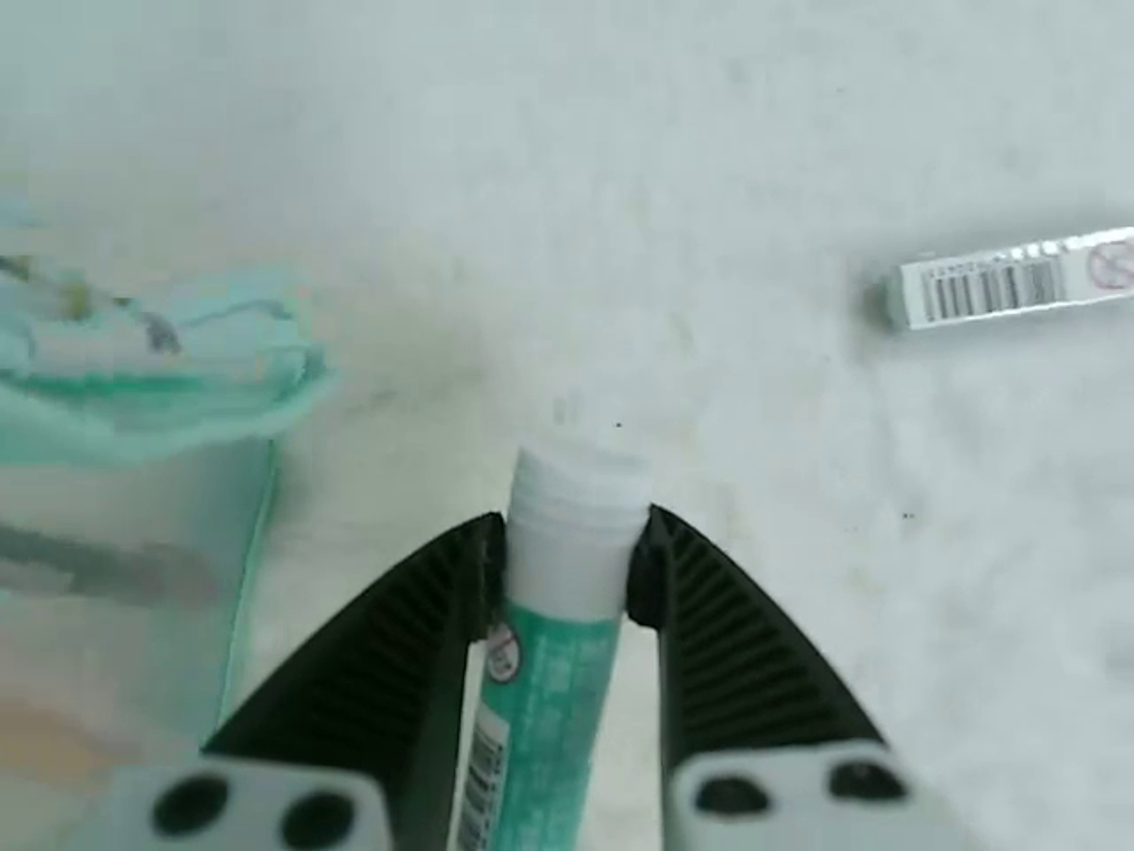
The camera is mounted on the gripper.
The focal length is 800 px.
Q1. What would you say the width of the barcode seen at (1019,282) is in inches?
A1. 0.4 in

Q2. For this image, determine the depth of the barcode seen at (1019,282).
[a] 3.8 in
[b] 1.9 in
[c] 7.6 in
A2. c

